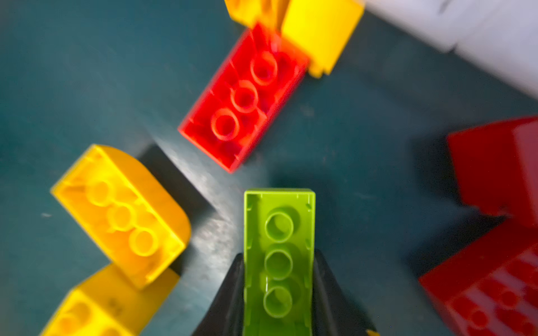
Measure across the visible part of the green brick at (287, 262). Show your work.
Actual size ~ 2.9 cm
Edges: (245, 262), (312, 262)
Apparent size = 312 - 245 = 67 px
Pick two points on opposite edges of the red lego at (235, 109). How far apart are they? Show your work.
Actual size ~ 6.5 cm
Edges: (206, 153), (284, 39)
Apparent size = sqrt((284 - 206)**2 + (153 - 39)**2) = 138 px
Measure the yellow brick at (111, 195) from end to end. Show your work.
Actual size ~ 6.5 cm
Edges: (78, 159), (171, 262)
Apparent size = sqrt((171 - 78)**2 + (262 - 159)**2) = 139 px
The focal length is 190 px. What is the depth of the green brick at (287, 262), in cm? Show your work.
Depth = focal length * actual size / apparent size = 190 * 2.9 / 67 = 8.2 cm
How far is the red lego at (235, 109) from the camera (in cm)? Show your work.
Depth = focal length * actual size / apparent size = 190 * 6.5 / 138 = 8.9 cm
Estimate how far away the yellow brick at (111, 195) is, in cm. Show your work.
Depth = focal length * actual size / apparent size = 190 * 6.5 / 139 = 8.9 cm
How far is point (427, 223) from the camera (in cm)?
11.0
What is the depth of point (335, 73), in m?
0.11
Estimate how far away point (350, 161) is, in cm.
11.1
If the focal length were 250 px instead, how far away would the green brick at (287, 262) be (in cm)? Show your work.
Depth = focal length * actual size / apparent size = 250 * 2.9 / 67 = 10.8 cm
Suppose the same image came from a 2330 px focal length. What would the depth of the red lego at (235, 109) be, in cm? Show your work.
Depth = focal length * actual size / apparent size = 2330 * 6.5 / 138 = 109.7 cm
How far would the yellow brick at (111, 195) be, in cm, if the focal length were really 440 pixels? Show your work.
Depth = focal length * actual size / apparent size = 440 * 6.5 / 139 = 20.6 cm
